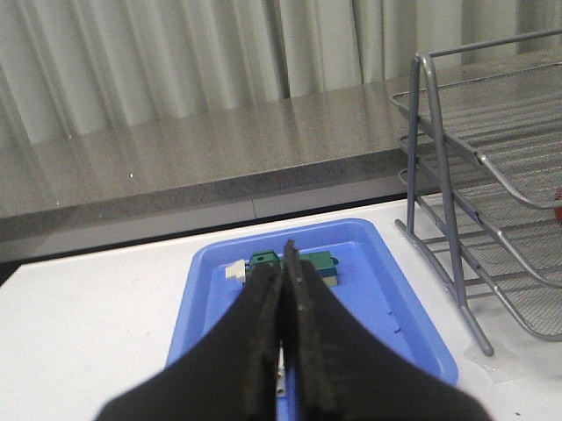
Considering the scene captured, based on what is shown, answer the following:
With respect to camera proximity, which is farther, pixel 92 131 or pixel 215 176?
pixel 92 131

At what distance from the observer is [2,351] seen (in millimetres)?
542

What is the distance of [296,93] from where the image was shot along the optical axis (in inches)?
52.99

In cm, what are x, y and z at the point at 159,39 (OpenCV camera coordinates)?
(-35.2, -43.7, 124.6)

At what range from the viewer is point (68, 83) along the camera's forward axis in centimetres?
121.7

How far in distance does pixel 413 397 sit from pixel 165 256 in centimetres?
66.8

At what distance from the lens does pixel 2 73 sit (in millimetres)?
1179

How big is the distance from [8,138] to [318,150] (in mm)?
1008

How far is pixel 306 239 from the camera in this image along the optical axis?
63.3cm

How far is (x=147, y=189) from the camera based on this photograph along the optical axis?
72.7 centimetres

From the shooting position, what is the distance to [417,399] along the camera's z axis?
0.209ft

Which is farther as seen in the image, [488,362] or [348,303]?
[348,303]

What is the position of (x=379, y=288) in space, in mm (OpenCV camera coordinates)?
(118, 119, 522)

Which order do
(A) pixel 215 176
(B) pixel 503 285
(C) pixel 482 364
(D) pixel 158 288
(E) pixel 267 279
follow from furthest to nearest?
(A) pixel 215 176
(D) pixel 158 288
(B) pixel 503 285
(C) pixel 482 364
(E) pixel 267 279

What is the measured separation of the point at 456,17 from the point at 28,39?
1.21 metres

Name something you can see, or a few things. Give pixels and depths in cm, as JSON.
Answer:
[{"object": "blue tray", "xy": [386, 306], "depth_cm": 49.2}]

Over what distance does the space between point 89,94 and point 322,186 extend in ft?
2.85

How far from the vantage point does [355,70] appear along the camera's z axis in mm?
1314
